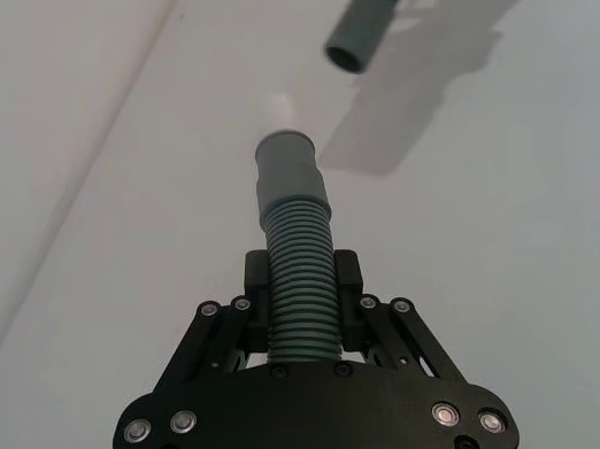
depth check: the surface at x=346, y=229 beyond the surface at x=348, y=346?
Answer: Yes.
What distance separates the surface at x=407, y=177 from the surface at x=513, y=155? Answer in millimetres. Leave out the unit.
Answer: 60
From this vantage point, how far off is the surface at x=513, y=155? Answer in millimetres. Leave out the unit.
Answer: 260
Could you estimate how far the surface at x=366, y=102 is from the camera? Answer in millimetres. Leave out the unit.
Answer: 338
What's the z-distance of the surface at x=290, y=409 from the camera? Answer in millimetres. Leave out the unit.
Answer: 93
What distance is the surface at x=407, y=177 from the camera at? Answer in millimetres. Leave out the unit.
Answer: 277
